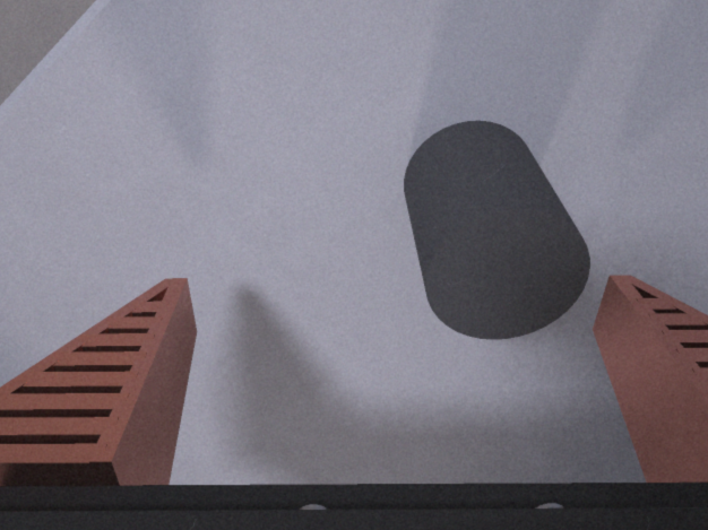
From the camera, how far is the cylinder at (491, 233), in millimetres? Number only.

120

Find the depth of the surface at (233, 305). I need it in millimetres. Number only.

178

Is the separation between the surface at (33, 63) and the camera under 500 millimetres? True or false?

false

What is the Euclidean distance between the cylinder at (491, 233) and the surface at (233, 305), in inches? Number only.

3.3

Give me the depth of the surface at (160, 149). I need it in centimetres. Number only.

14.9

